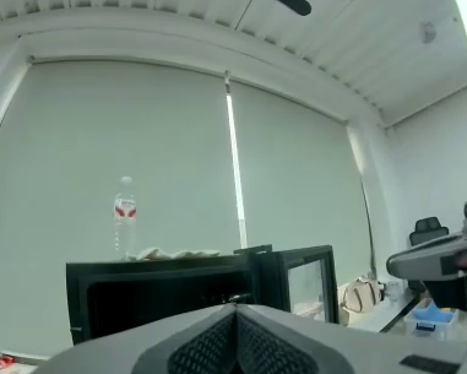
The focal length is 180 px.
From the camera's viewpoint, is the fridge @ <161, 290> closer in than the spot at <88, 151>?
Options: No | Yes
Yes
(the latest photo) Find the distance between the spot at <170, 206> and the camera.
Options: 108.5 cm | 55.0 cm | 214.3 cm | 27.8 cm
108.5 cm
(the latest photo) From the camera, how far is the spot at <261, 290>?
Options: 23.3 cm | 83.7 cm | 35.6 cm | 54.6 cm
35.6 cm
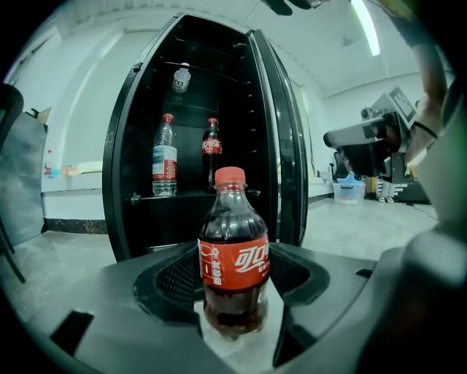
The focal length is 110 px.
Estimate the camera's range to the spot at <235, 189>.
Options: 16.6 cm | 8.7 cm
8.7 cm
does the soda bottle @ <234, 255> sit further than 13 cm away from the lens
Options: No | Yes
No
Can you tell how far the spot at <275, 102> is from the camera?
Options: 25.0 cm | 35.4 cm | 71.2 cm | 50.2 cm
25.0 cm
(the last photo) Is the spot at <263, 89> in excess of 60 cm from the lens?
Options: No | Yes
No
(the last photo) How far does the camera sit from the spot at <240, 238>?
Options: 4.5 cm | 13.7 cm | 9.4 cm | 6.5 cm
6.5 cm
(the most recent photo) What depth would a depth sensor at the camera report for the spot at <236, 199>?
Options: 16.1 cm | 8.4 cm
8.4 cm
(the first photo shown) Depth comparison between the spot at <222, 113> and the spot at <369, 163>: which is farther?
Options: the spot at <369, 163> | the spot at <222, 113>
the spot at <369, 163>
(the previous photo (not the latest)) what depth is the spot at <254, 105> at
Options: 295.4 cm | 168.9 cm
168.9 cm
